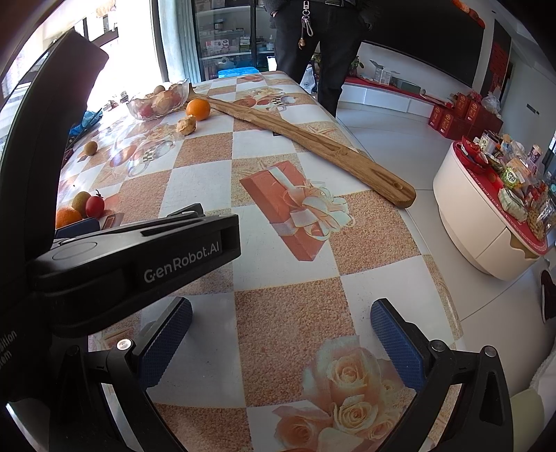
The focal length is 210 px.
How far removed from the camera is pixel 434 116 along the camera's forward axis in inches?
65.56

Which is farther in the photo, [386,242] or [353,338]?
[386,242]

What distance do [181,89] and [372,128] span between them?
158.8cm

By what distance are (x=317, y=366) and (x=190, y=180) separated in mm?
174

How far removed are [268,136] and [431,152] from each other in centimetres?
177.4

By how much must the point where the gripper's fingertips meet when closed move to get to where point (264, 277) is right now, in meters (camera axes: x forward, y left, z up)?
(-0.004, 0.010, 0.013)

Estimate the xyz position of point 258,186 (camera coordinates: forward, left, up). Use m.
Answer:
(0.171, 0.017, 0.042)

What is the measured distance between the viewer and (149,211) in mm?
156

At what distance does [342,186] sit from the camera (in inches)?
6.66

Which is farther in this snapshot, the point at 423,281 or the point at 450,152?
the point at 450,152

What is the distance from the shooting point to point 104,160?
218 mm

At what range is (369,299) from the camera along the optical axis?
114 millimetres

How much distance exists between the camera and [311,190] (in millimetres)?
167

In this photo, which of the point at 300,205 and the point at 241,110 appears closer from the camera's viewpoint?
the point at 300,205

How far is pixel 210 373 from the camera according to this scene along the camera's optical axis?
0.299ft

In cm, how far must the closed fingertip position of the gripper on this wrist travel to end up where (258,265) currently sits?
2.4

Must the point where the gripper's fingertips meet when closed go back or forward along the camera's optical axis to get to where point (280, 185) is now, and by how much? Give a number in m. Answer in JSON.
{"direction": "forward", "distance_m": 0.043}

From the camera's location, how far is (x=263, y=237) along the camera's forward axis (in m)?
0.14

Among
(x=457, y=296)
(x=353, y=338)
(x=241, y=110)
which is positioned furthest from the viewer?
(x=457, y=296)

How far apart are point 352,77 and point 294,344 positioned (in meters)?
2.25

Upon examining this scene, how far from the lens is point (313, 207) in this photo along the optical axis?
156 mm

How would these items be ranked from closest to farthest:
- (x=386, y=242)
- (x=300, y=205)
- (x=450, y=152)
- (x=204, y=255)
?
(x=204, y=255) → (x=386, y=242) → (x=300, y=205) → (x=450, y=152)

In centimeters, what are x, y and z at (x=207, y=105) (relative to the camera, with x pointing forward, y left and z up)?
(24.4, 10.0, 18.2)

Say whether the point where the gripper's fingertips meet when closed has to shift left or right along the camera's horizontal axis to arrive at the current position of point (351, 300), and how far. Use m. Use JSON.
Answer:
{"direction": "right", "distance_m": 0.040}

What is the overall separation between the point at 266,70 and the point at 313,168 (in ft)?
5.45

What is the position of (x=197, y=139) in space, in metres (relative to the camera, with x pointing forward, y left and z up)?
(0.226, 0.099, 0.118)

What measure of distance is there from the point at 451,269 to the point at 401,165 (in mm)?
734
